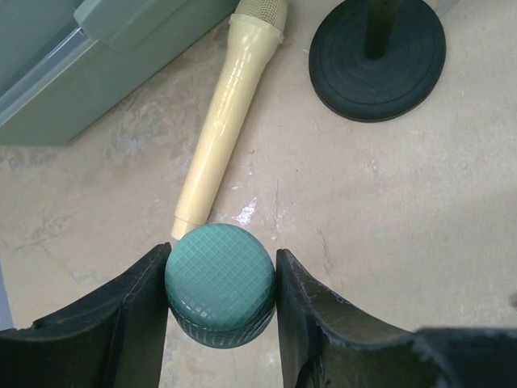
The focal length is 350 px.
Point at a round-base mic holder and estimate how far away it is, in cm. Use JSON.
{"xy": [377, 50], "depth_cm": 26.8}
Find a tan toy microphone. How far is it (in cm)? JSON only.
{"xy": [258, 19], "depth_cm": 28.5}
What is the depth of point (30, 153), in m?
0.41
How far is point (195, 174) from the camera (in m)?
0.32
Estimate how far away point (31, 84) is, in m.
0.27
